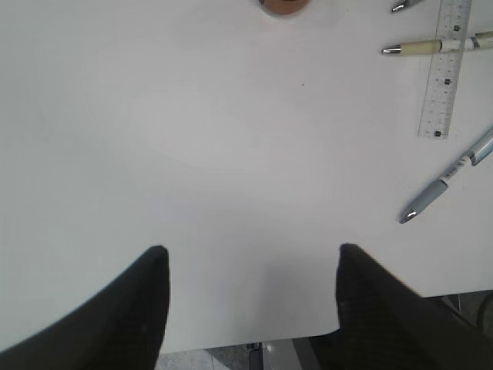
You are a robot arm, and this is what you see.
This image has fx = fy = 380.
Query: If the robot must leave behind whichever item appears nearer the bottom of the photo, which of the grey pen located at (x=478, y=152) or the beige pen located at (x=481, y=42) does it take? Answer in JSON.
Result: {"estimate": "the beige pen"}
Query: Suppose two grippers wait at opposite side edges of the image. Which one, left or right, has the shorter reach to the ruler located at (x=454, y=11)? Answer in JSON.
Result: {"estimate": "right"}
